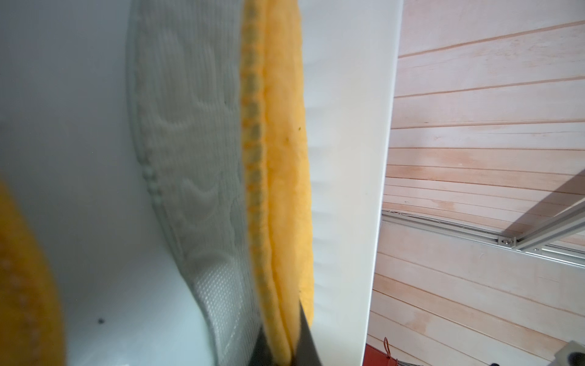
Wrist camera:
distance from camera to the point at column 482, row 326 (inches)? Leave out the unit.

23.1

From the viewpoint of this shot, is the point at column 455, row 185 under 9.6 in away? Write 1 for yes and 0 for no.

0

Distance to the point at column 525, row 57 exceeds distance to the point at column 315, row 250 by how much (inches)? Leave out the unit.

2.8

need distance the point at column 482, row 326 to the point at column 455, row 185
[inches] Leave out the unit.

16.6

Would you say the point at column 336, row 307 or the point at column 120, row 186 is farther from the camera?

point at column 336, row 307

